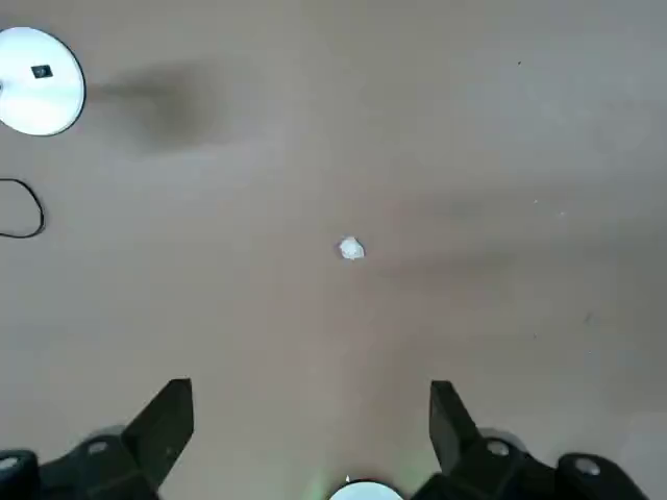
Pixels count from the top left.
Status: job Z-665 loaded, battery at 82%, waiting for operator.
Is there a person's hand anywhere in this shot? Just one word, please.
No
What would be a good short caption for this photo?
Robot gripper above a nearly bare surface
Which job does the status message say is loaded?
Job Z-665
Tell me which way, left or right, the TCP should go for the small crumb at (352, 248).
right
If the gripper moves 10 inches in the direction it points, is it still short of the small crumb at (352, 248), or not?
yep
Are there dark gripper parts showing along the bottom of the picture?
Yes, two black gripper fingers reach in from the bottom.
